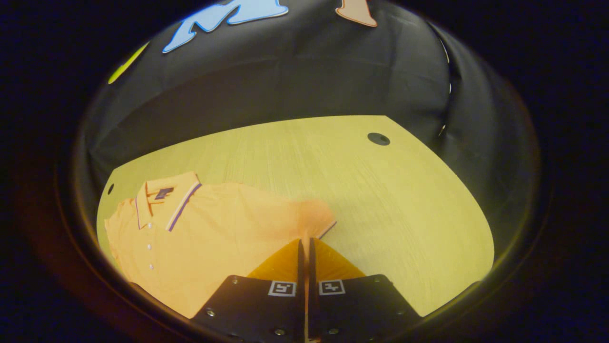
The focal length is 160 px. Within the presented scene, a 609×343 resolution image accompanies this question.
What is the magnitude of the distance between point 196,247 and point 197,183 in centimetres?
12.2

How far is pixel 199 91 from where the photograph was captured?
0.823ft

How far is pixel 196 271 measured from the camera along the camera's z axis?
10.5 centimetres

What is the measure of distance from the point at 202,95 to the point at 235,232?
366mm

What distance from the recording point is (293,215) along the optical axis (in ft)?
0.57

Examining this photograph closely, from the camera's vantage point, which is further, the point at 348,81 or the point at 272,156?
the point at 348,81

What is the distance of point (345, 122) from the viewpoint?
354 mm

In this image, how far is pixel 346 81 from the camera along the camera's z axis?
1.110ft

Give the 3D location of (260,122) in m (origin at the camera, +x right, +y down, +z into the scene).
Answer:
(-0.119, -0.160, 0.372)

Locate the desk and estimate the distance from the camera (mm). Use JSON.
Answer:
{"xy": [380, 200], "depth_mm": 188}

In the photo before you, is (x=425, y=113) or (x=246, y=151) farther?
(x=425, y=113)

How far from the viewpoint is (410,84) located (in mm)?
319

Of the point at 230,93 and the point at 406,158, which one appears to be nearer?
the point at 406,158

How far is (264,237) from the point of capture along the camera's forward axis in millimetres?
154

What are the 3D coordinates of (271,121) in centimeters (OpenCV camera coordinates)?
(-8.9, -16.6, 37.9)

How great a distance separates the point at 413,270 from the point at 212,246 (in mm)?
243

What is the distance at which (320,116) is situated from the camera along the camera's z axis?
40.3 centimetres

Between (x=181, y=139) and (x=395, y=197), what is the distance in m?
0.53
